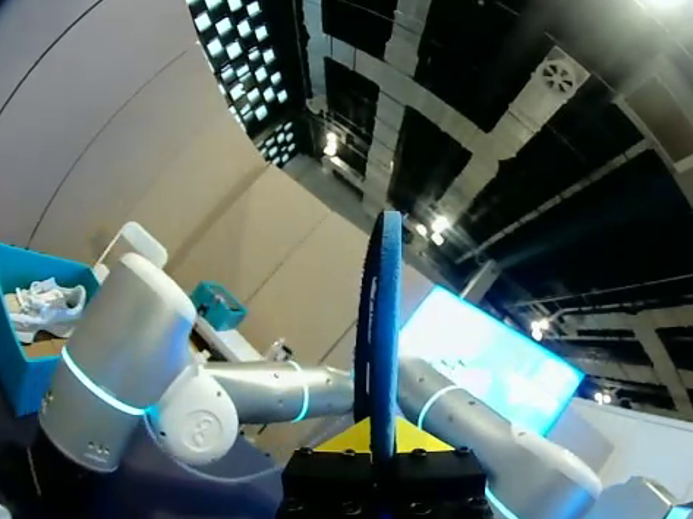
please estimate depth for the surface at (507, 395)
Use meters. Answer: Approx. 1.245m
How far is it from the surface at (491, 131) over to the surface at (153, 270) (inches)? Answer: Approx. 185.6in
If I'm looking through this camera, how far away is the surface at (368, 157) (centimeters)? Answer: Approx. 685.1cm
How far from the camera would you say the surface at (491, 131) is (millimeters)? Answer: Approx. 3914mm
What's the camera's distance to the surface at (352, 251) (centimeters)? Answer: Approx. 232.7cm
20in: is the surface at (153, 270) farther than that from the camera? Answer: No
